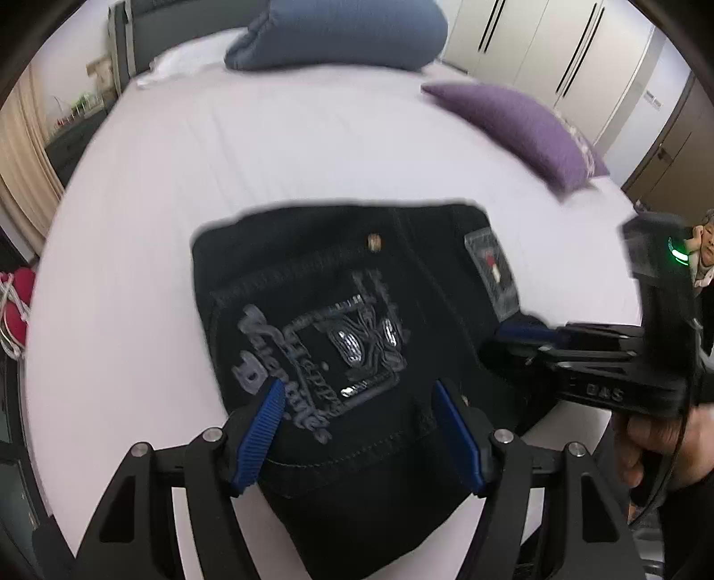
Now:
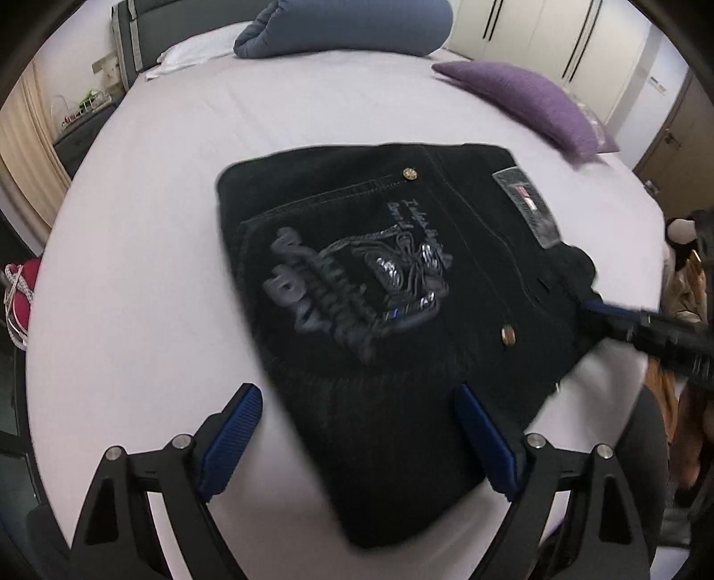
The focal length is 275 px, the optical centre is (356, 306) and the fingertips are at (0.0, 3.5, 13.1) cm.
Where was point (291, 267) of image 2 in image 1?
[255, 353]
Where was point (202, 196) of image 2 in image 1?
[180, 251]
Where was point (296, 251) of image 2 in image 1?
[261, 331]
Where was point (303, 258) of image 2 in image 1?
[268, 339]
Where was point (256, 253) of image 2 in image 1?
[225, 332]
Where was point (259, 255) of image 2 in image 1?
[228, 334]
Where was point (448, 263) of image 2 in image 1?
[406, 338]
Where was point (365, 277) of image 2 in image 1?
[328, 354]
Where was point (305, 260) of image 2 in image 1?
[270, 341]
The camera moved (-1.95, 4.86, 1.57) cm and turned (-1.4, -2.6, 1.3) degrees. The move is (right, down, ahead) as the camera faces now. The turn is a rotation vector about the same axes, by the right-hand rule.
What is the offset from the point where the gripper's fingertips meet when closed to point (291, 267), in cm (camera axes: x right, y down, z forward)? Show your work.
Same point in image 1: (255, 353)
Lens distortion: small
Corrected for the turn = (255, 353) rotated by (1.4, 2.6, -1.3) degrees = (270, 348)
Disparity in y = 348 - 267 = 81 px
Pixels from centre = 348 - 306 = 42 px
Depth = (focal length × move down - pixels from centre × move ahead) / disparity = (275 × 4.86 - 42 × 1.57) / 81 = (1336.5 - 65.94) / 81 = 1270.56 / 81 = 15.7 cm
Right of the camera = (x - centre x) × depth / focal length = (291 - 356) × 15.7 / 275 = -3.7 cm
Down from the camera = (y - centre y) × depth / focal length = (267 - 306) × 15.7 / 275 = -2.2 cm
Offset = (right, down, depth) - fingertips = (-3.7, -2.2, 15.7) - (0.0, 3.5, 13.1) = (-3.7, -5.7, 2.6) cm
Between the fingers? no
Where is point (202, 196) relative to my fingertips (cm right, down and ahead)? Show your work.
Same point in image 1: (180, 251)
Lens distortion: too large to triangulate
Estimated depth ≈ 23.1 cm
Right of the camera ≈ -15.5 cm
Down from the camera ≈ -11.2 cm
Offset = (right, down, depth) - fingertips = (-15.5, -11.2, 23.1) - (0.0, 3.5, 13.1) = (-15.5, -14.7, 10.0) cm
Between the fingers? no
